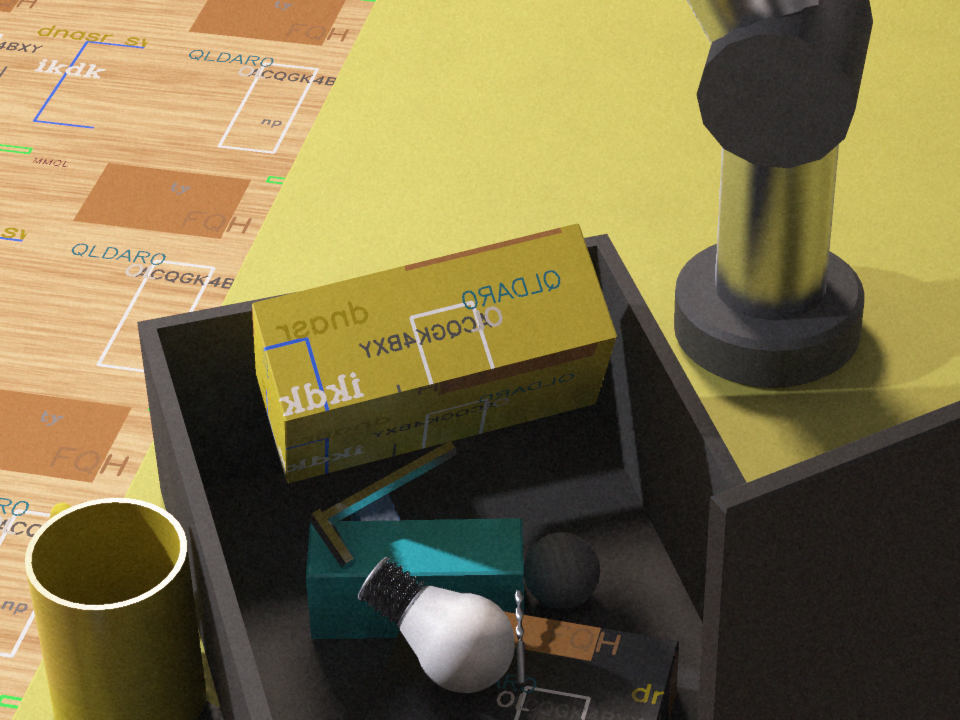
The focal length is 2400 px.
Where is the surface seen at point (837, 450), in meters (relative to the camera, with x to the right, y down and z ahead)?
(0.099, 0.025, 0.663)

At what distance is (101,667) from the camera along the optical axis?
3.767ft

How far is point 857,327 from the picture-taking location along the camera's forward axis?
1.404 m

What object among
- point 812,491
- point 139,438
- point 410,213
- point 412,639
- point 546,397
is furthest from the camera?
point 139,438

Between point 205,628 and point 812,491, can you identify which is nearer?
point 812,491

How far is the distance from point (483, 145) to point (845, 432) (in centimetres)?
36.0

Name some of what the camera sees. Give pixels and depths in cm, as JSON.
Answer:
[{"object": "block", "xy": [420, 553], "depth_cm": 122.4}]

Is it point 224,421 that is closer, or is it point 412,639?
point 412,639

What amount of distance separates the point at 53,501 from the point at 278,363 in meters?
1.165

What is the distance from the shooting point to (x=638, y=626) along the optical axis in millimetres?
1246

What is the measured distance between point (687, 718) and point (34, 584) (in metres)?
0.328

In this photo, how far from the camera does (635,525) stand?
1.305 metres

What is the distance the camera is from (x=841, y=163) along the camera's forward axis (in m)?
1.574

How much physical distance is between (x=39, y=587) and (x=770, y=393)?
18.33 inches

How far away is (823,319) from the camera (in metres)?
1.391

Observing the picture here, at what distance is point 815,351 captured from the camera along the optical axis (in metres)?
1.382

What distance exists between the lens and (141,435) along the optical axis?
7.690 ft

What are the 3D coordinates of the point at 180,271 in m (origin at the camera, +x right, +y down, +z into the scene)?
(-0.318, -0.094, 2.549)
